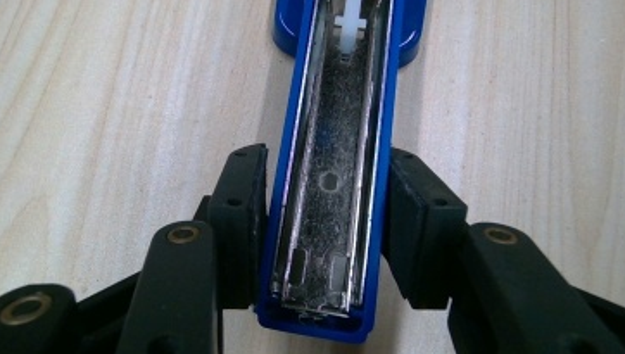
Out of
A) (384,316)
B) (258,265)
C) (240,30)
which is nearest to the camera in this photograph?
(258,265)

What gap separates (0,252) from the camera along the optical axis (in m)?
0.11

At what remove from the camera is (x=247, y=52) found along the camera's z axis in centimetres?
13.0

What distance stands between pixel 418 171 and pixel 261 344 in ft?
0.22

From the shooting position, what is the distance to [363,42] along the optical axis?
3.68 inches

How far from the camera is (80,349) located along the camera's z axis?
0.183 feet

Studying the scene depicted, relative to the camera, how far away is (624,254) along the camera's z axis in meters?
0.12

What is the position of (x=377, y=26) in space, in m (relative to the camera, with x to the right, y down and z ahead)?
(0.016, -0.037, 0.094)

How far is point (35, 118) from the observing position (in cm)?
12.3

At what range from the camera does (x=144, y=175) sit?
119 mm

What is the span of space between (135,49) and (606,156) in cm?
16.2

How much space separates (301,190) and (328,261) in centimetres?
1.7

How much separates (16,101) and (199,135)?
0.217 ft

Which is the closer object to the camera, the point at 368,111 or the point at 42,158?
the point at 368,111

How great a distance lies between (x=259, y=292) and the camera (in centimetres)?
7.7

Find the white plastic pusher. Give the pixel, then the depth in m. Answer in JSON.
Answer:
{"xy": [347, 9], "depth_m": 0.091}

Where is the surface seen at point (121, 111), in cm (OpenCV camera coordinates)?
(-6.5, -2.2, 12.4)
